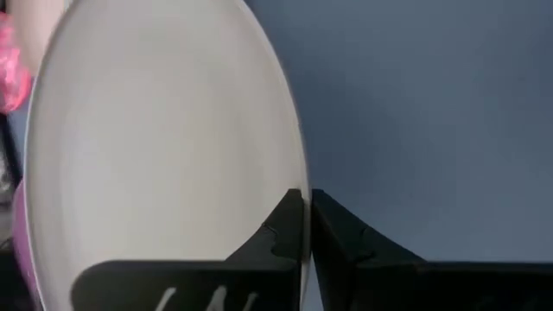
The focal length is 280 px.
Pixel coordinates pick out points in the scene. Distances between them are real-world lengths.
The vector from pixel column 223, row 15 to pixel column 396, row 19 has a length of 12.1 centimetres.
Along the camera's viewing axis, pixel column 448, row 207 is 17.6 centimetres out.
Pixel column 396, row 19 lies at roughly 18.2 centimetres from the camera.
